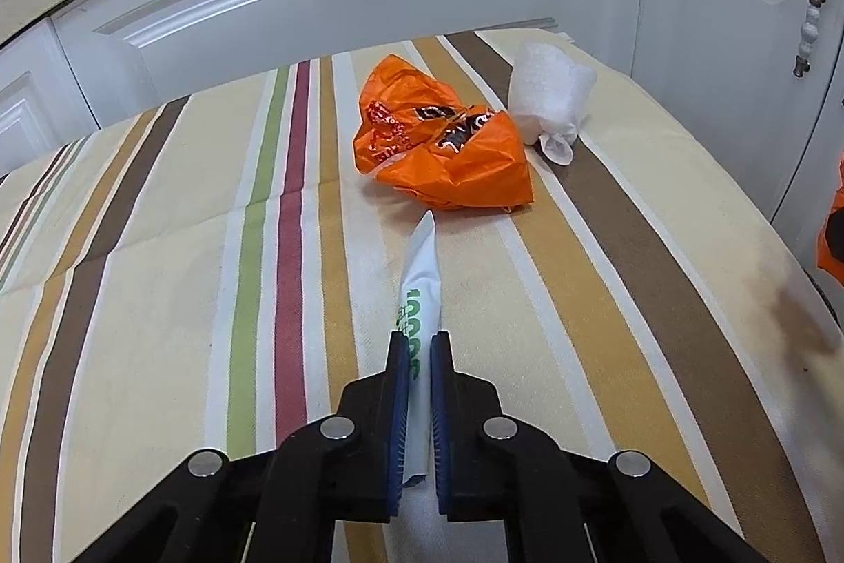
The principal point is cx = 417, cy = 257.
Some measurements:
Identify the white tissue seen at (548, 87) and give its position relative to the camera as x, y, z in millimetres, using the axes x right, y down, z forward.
(66, -80, 204)
